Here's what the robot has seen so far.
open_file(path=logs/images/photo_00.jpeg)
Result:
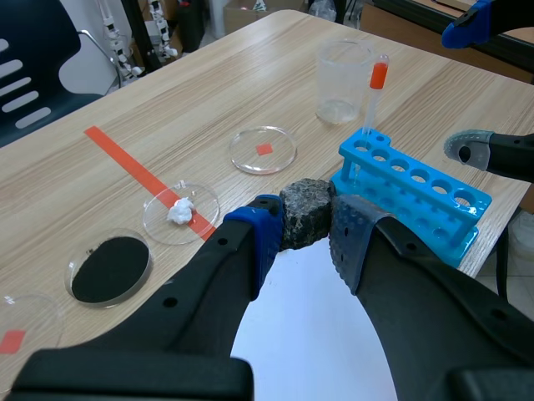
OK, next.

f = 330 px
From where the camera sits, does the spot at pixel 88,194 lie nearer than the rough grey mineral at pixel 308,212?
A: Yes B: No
B

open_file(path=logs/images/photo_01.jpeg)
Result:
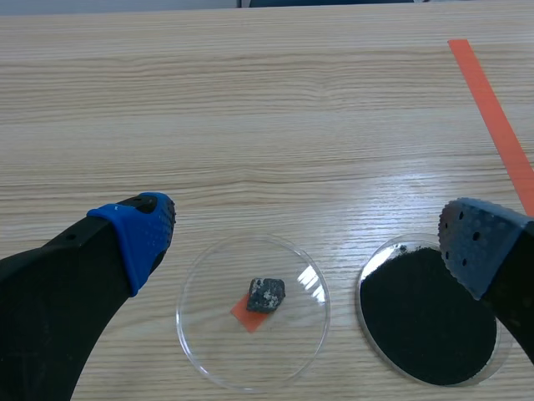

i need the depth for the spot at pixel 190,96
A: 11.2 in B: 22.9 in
A

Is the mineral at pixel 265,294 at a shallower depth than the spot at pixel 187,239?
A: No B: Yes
B

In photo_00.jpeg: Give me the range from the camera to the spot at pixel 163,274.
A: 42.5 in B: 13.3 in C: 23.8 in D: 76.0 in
B

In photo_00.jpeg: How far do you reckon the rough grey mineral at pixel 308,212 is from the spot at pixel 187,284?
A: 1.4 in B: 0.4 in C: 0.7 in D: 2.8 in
D

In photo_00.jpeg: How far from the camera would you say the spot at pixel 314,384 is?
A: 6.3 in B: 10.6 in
B

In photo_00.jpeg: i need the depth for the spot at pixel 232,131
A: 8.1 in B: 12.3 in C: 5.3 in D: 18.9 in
D

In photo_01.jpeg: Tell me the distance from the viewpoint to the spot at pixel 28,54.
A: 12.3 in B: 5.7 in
A

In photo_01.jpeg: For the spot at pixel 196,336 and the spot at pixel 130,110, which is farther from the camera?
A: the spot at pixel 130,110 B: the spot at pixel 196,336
A

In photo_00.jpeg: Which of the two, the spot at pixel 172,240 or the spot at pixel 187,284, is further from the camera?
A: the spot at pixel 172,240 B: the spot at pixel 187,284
A

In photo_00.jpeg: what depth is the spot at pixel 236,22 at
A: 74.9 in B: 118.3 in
A

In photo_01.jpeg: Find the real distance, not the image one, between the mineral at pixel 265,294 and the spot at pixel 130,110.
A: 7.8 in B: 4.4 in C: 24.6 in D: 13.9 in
A

